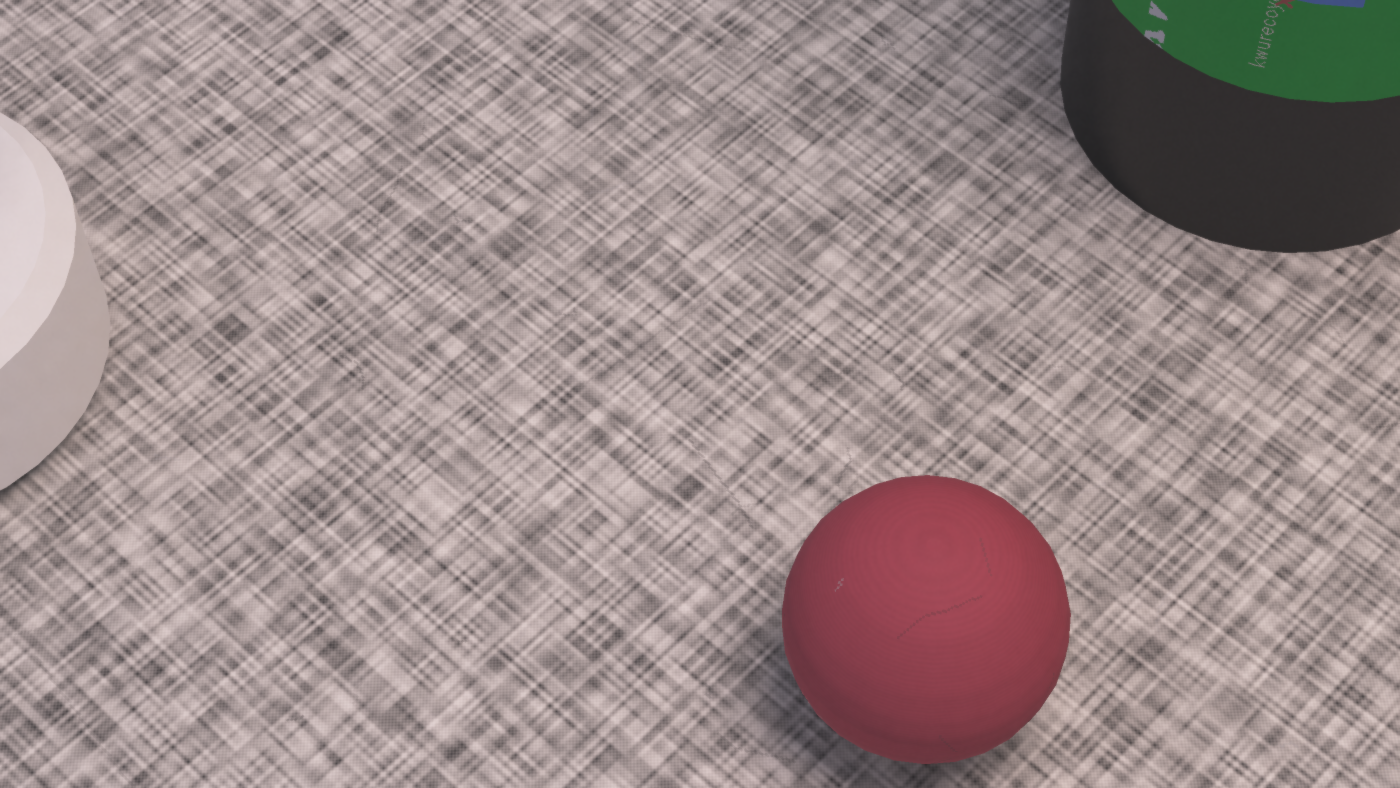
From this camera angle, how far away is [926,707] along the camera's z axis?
0.362 meters

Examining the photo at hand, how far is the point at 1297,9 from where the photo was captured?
1.299 feet

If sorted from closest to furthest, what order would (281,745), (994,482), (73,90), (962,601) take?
(962,601), (281,745), (994,482), (73,90)

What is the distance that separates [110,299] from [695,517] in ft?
0.365

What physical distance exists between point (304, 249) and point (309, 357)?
23 mm

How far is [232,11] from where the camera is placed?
0.481 meters

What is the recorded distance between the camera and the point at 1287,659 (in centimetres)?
40.0

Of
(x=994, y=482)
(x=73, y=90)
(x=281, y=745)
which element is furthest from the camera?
(x=73, y=90)

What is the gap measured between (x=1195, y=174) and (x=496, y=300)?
0.122 meters

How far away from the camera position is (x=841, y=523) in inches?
14.62

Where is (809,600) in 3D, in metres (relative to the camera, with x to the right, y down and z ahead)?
(0.016, 0.030, 0.368)

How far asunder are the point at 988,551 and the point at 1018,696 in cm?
2.1

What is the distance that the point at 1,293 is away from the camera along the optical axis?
0.400 m

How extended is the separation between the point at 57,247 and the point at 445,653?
90 mm

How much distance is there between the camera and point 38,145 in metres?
0.421

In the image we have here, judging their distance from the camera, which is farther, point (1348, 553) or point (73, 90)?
point (73, 90)

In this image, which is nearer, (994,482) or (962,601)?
(962,601)

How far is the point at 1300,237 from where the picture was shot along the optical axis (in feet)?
1.447

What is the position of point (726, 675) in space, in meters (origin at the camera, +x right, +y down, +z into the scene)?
(0.004, 0.044, 0.399)

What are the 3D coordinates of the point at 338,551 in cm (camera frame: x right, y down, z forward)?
(-5.9, 2.6, 41.3)

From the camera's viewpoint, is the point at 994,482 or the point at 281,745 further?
the point at 994,482

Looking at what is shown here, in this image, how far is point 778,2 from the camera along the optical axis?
1.574 ft

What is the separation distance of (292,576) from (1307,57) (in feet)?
0.597
